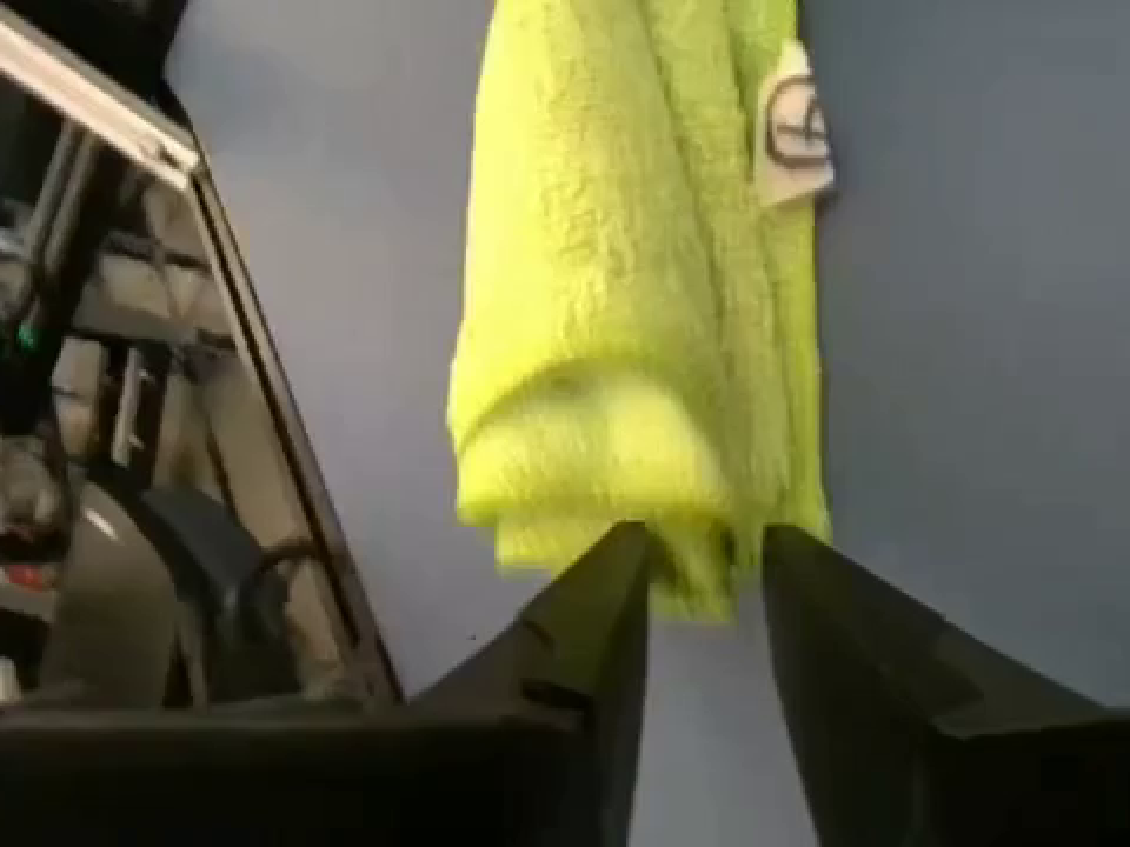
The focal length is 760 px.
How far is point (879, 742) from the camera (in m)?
0.07
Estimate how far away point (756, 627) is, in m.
0.16
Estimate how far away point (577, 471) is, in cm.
11.5
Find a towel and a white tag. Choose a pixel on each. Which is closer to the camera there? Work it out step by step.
Towel: pixel (634, 389), depth ≈ 11.7 cm
White tag: pixel (796, 168), depth ≈ 15.1 cm
Compare the depths: 11.7 < 15.1
Closer: towel
